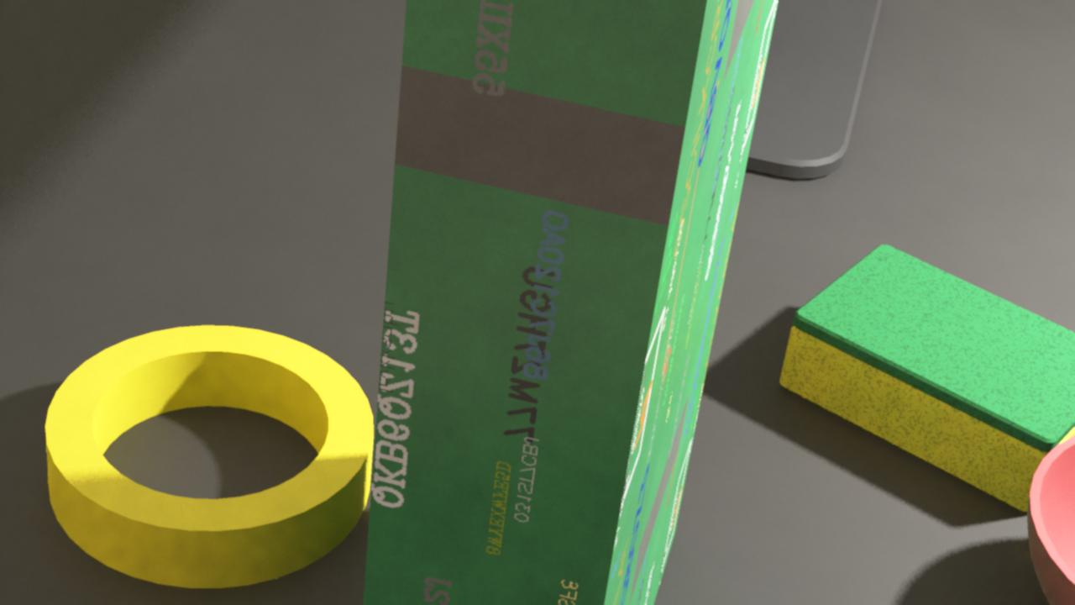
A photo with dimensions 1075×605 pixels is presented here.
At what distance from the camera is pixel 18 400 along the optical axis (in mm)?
670

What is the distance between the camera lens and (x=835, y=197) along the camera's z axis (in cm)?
83.5

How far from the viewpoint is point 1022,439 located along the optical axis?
66.1 cm

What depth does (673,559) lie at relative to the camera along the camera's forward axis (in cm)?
63.8

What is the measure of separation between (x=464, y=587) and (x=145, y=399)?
264mm

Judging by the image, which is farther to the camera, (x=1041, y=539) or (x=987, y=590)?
(x=987, y=590)

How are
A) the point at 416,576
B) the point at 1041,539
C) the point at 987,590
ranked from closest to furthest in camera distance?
the point at 416,576 → the point at 1041,539 → the point at 987,590

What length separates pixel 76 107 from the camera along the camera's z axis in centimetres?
83.1

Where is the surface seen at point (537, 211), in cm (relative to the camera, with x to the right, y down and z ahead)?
(0.0, -1.7, 37.0)

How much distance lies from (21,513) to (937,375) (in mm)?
313

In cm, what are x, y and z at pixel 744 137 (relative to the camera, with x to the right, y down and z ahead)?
(5.6, -4.5, 52.7)

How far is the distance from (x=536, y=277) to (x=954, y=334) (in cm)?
35.6

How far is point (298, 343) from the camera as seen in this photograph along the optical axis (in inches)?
26.48

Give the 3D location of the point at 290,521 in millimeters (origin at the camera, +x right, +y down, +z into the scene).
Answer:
(-76, 68, 601)

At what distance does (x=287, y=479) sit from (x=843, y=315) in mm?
208

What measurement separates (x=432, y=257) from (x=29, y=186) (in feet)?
1.433

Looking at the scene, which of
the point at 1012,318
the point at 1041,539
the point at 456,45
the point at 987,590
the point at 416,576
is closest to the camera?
the point at 456,45

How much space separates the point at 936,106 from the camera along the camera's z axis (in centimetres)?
91.2

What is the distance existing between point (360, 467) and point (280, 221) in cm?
18.1

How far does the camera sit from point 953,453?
68.2cm

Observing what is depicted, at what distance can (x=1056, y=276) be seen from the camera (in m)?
0.803

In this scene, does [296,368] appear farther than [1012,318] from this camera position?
No
